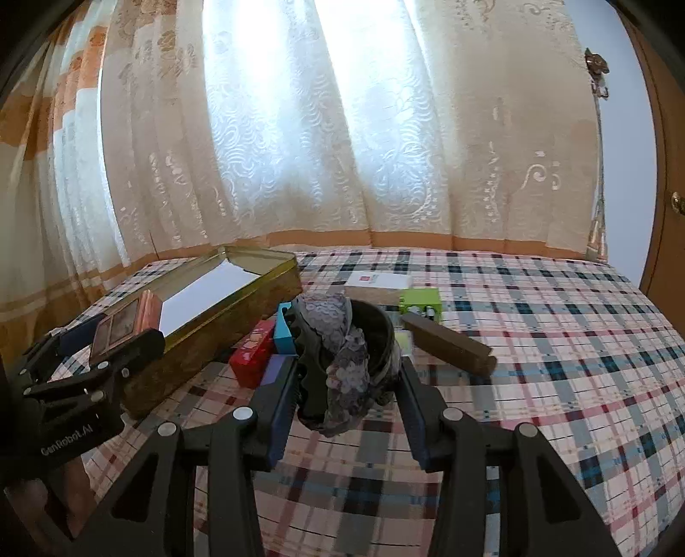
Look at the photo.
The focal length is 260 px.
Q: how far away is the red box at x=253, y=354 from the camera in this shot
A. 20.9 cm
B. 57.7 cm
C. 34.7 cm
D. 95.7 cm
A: A
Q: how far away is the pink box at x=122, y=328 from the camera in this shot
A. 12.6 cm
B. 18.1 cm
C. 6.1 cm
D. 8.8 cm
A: A
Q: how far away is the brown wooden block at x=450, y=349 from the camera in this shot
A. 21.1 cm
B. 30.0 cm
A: A
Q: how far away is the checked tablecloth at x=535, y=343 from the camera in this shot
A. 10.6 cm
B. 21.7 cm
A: B
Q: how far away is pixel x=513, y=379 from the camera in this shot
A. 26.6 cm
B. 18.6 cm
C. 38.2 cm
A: B
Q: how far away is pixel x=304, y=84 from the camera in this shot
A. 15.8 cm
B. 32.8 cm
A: B
